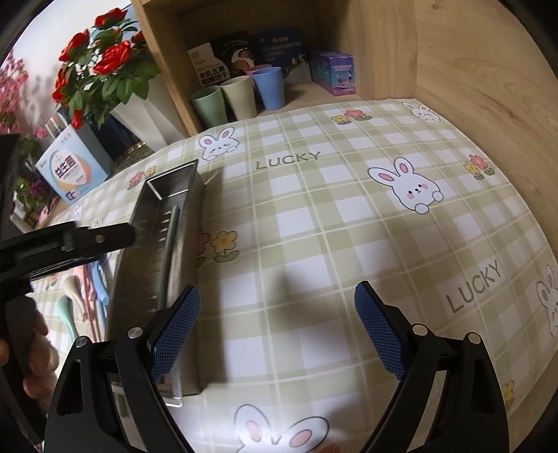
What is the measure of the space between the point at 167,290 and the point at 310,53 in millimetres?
695

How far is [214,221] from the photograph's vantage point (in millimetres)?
252

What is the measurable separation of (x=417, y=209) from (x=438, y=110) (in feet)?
1.118

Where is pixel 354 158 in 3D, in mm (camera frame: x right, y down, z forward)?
(109, -100, 269)

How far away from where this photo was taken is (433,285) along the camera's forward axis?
151 mm

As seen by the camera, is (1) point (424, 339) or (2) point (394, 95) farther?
(2) point (394, 95)

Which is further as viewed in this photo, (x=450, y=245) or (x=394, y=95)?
(x=394, y=95)

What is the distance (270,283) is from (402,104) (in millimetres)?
472

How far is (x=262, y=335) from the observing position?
0.163m

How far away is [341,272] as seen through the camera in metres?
0.181

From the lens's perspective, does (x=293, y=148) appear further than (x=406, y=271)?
Yes

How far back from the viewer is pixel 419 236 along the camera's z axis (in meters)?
0.182

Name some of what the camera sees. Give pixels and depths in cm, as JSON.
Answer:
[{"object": "tray", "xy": [153, 223], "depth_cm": 27.4}]

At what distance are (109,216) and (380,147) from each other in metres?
0.490

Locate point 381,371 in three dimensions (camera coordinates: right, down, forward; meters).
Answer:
(0.080, 0.106, 0.122)

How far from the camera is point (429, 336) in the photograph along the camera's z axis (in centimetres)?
6.1

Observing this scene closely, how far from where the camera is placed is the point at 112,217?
0.324 m

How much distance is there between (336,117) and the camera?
0.349m
